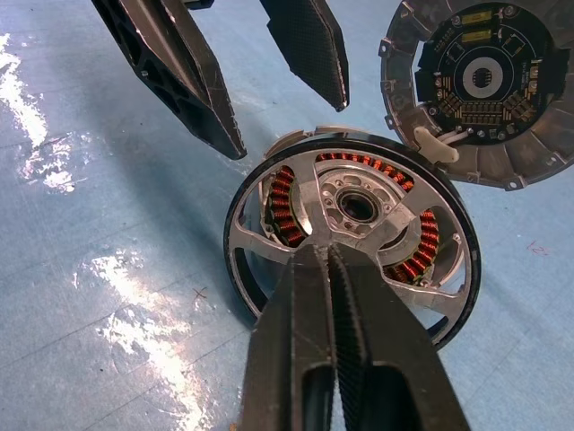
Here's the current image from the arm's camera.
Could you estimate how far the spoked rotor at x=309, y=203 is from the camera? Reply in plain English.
127 mm or so.
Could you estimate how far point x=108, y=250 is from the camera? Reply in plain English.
158 mm or so.
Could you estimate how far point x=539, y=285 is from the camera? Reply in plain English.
195 mm or so.
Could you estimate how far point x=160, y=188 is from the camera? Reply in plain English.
183 mm or so.
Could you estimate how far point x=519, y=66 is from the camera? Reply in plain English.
133 mm or so.
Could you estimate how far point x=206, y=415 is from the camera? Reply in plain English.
127 mm or so.
